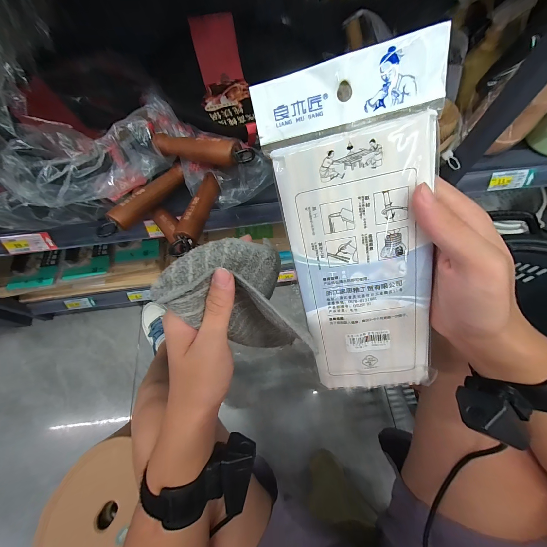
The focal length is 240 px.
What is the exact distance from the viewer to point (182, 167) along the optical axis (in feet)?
1.283

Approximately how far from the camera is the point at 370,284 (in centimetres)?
20.2

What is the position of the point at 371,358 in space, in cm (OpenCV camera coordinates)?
(9.6, 8.3, 23.8)

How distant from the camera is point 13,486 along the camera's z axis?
0.676m

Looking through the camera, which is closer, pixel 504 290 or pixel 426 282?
pixel 504 290

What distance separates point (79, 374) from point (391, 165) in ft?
3.242

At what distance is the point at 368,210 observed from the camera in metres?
0.178

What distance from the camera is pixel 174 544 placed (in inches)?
8.48

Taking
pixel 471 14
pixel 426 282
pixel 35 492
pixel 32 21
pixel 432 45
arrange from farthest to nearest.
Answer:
pixel 35 492 > pixel 471 14 > pixel 32 21 > pixel 426 282 > pixel 432 45

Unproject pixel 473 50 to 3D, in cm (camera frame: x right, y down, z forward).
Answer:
(40.6, -45.1, 49.2)

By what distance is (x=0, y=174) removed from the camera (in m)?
0.324

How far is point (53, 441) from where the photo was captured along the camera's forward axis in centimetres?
70.9

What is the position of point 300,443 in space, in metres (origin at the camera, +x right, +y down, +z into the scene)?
(0.079, 0.494, 0.708)

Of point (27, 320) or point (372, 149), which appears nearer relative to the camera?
point (372, 149)

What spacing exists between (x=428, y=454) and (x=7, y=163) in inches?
27.27

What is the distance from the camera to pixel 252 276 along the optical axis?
237mm

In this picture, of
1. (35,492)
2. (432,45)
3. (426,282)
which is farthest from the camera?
(35,492)

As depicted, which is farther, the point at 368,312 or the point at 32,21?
the point at 32,21

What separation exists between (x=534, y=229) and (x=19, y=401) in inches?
55.95

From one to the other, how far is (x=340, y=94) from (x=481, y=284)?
0.491 ft

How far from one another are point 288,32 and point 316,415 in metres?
0.957

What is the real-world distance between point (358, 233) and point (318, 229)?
0.100 feet

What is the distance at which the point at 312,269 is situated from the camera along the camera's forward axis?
0.204 meters
